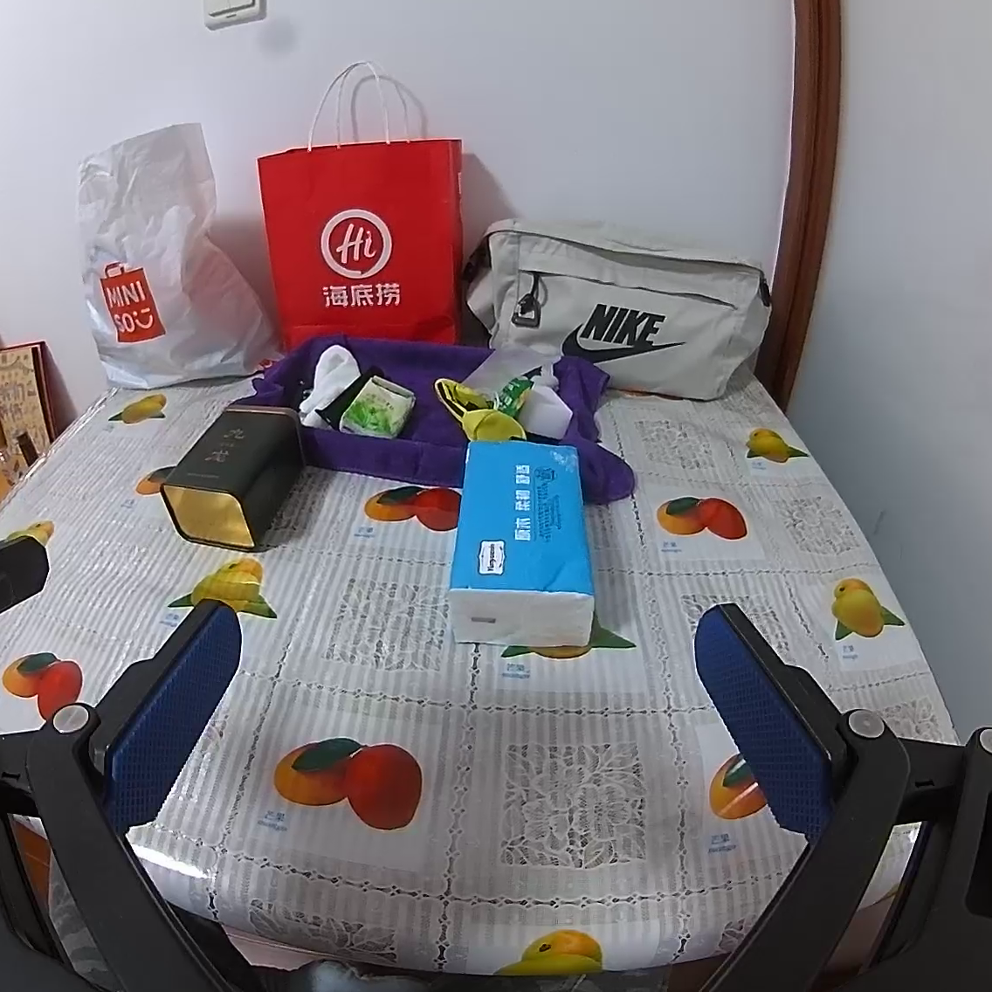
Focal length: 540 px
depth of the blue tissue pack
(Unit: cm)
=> 31.3 centimetres.
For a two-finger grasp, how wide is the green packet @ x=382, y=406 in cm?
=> 5.6 centimetres.
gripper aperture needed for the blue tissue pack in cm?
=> 8.3 centimetres.
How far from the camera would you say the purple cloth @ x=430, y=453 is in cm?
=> 45.7 centimetres.
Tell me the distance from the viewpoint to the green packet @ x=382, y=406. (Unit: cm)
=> 51.8 centimetres.
